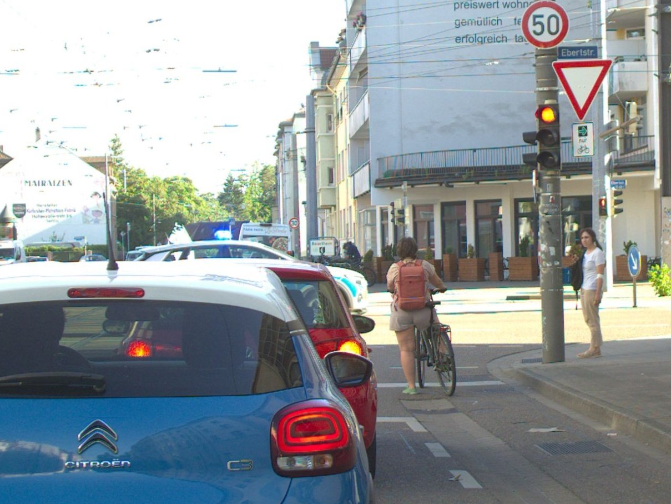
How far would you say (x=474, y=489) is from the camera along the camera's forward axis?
1230cm

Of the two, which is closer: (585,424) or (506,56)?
(585,424)

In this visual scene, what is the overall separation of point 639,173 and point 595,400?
155ft

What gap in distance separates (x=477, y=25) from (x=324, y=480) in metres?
69.1

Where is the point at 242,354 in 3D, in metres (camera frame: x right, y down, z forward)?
(-0.28, 0.31, 5.82)

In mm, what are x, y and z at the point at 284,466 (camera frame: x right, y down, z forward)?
(-154, 643, 5745)

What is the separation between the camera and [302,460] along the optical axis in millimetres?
5919

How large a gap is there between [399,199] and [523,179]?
8316 mm

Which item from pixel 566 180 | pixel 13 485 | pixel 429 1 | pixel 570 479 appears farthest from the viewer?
pixel 429 1

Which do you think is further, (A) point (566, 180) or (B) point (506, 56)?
(B) point (506, 56)

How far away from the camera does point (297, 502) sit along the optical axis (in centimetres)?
569

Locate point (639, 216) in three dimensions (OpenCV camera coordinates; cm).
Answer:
(1081, -126, 6738)

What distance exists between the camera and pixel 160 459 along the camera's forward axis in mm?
5616

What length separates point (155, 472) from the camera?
18.3 ft

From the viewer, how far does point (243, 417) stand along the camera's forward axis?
570cm

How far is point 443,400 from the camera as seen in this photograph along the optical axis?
65.1 ft

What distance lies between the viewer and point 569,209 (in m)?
68.9

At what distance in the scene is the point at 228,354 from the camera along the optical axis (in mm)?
5862

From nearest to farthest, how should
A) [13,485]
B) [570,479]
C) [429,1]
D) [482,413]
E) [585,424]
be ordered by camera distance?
[13,485]
[570,479]
[585,424]
[482,413]
[429,1]

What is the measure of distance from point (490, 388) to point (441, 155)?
53321 millimetres

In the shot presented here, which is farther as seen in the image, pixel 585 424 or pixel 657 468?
pixel 585 424

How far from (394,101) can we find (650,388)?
56.4 meters

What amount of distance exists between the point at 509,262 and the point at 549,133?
29.8ft
